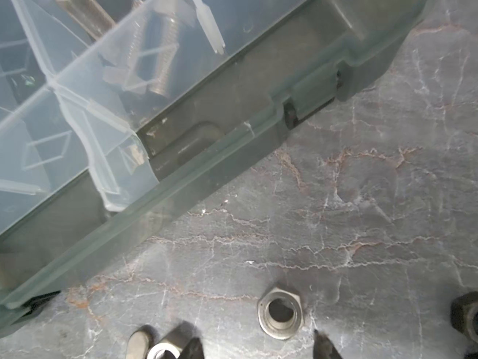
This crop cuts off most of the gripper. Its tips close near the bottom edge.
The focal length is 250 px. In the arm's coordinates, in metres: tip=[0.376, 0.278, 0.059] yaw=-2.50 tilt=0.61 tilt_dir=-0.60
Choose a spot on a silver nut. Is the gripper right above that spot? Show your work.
Silver nut: at (281, 316)
Spot straight below the gripper: (273, 315)
Error right in the picture: about 0.005 m
Error up in the picture: about 0.000 m
Picture right, in the arm's axes = (cos(yaw), sin(yaw)) = (cos(-2.50), sin(-2.50)) = (-0.801, -0.598)
Picture up, in the arm's axes = (-sin(yaw), cos(yaw)) = (0.598, -0.801)
Move = error right * picture right + error up * picture up = 0.005 * (-0.801, -0.598) + 0.000 * (0.598, -0.801) = (-0.004, -0.003) m
Target = tip + move = (0.376, 0.278) + (-0.004, -0.003) = (0.372, 0.275) m
Length of the move = sqrt((-0.004)^2 + (-0.003)^2) = 0.005 m
Lined up (within 0.02 m)? 0.005 < 0.02, so yes
